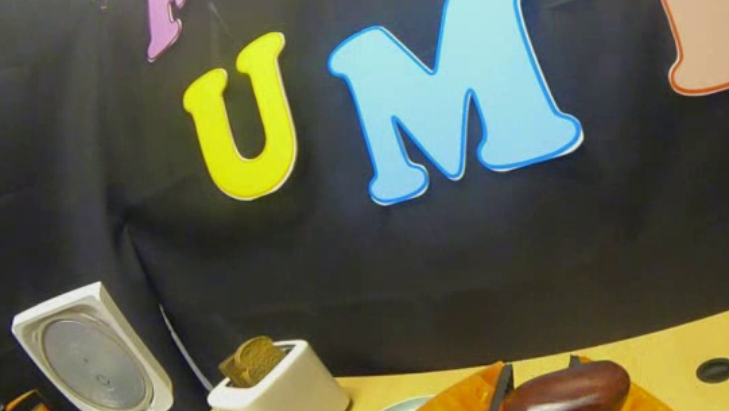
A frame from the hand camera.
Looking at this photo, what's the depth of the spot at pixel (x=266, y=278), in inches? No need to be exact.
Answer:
35
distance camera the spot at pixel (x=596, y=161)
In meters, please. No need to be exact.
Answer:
0.50
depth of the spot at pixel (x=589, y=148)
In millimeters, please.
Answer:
501
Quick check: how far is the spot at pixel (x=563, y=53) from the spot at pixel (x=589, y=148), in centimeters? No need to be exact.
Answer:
15
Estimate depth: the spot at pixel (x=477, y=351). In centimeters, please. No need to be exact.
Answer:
70
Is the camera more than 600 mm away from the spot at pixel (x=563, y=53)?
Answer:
no
